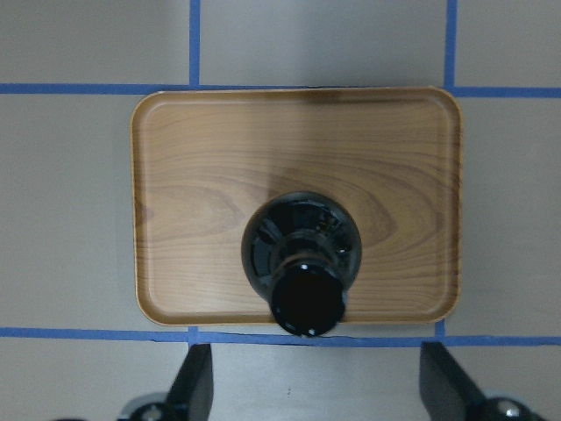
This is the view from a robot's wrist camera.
The distance between the lens and pixel (x=548, y=132) is 39 centimeters.
The distance from the camera to pixel (x=5, y=167) comes out to 40 centimeters.
Judging by eye, pixel (x=445, y=164) is 39 centimeters from the camera.
The camera is separated from pixel (x=67, y=32) by 39 centimeters.
Pixel (x=43, y=315) has a depth from the camera of 40 centimeters.
In the real scene, pixel (x=399, y=33) and pixel (x=445, y=164) are separated by 13 centimeters, point to point.
